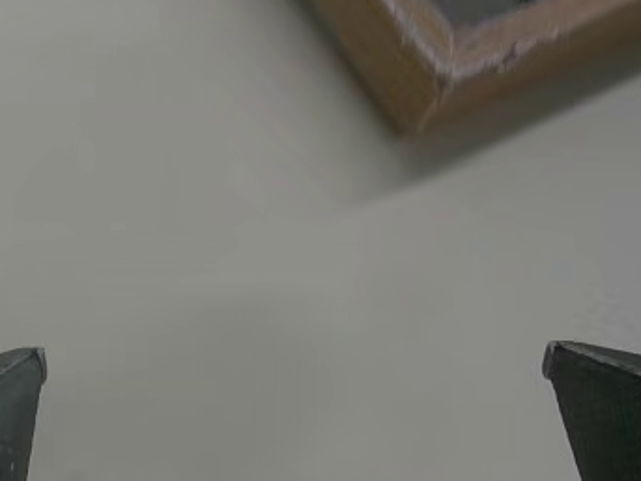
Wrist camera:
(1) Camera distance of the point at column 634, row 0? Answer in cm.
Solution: 17.6 centimetres
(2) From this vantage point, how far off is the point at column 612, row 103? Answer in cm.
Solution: 18.7 centimetres
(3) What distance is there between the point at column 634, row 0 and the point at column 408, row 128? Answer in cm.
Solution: 5.7 centimetres
